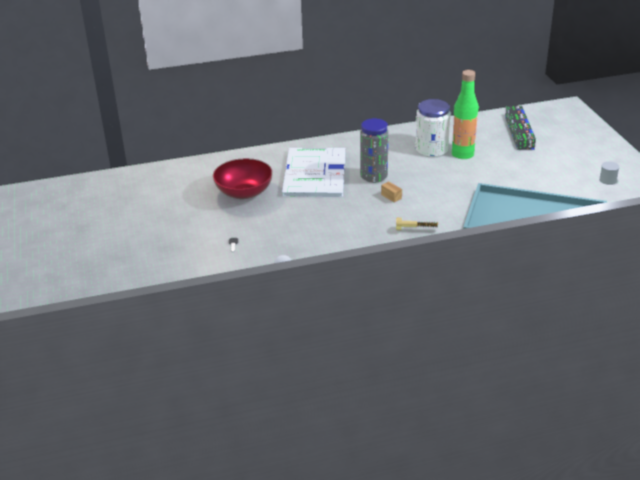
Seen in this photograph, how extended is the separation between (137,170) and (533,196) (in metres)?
1.006

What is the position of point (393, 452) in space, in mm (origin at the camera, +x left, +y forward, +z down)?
(-145, 1826, 420)

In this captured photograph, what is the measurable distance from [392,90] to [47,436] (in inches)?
132.70

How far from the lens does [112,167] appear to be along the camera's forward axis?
3646 millimetres

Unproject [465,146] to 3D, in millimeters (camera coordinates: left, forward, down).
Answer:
(-374, 2380, -241)

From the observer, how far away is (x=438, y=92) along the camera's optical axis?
461.7 centimetres

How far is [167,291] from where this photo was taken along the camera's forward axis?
57.55 inches

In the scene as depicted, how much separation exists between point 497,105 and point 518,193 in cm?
234.0

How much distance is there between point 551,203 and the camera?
221.9cm

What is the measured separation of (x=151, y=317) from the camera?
148.2cm

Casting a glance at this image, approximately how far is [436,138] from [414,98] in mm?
2241

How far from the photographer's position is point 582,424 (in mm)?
1936

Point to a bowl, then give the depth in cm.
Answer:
[243,177], 233.7 cm

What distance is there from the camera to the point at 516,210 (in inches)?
86.54

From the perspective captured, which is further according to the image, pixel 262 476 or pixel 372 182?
pixel 372 182

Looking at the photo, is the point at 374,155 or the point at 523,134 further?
the point at 523,134

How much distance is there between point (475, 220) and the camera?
2169 millimetres

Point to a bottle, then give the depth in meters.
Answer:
(465,119), 2.335 meters

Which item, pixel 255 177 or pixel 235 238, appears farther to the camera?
pixel 255 177
